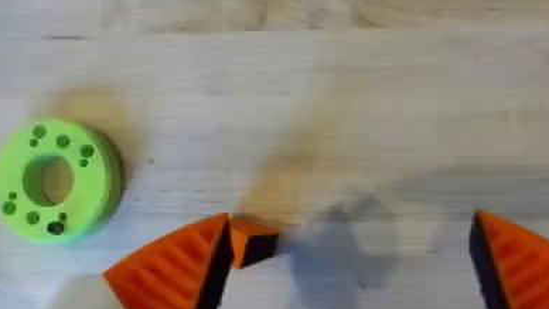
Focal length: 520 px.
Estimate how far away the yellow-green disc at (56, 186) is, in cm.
36.7
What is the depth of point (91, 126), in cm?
37.9
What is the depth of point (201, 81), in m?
0.378
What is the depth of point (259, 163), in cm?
37.2
